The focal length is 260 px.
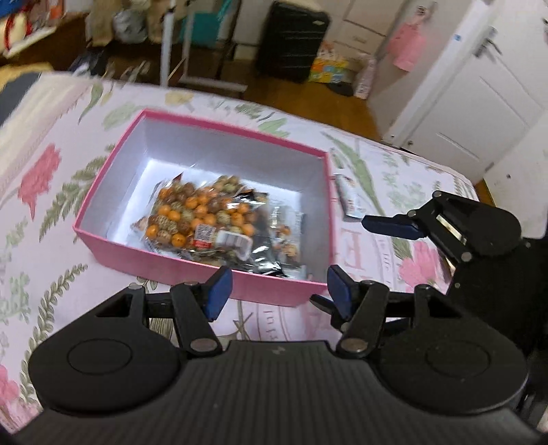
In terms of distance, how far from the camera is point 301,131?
21.60 inches

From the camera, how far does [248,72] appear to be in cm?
145.4

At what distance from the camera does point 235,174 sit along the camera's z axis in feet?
1.353

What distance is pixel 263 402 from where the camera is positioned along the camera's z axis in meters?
0.042

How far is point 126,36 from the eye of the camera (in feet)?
3.429

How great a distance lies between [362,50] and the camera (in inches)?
58.69

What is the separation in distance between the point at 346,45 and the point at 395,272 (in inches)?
66.05

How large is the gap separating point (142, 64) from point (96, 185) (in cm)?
137.0

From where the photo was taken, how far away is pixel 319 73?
1.555 meters

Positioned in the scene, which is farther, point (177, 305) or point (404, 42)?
point (404, 42)

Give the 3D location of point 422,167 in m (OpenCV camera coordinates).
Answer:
(0.400, -0.119, 0.614)

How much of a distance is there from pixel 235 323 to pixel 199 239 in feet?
0.391

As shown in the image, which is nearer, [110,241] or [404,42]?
[110,241]

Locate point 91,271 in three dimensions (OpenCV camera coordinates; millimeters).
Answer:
(-248, 82, 271)

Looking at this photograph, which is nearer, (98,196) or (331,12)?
(98,196)

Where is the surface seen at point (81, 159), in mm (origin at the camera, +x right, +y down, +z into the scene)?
(-358, -95, 361)

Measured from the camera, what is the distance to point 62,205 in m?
0.305

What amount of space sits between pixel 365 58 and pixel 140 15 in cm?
150.2

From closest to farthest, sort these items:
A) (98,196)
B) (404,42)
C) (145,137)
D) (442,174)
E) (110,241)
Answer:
(110,241), (98,196), (145,137), (442,174), (404,42)

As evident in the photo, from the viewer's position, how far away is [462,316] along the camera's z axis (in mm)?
62

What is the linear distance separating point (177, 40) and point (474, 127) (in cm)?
184.2

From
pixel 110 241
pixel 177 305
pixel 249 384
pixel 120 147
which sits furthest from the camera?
pixel 120 147

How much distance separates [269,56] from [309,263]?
1.451m
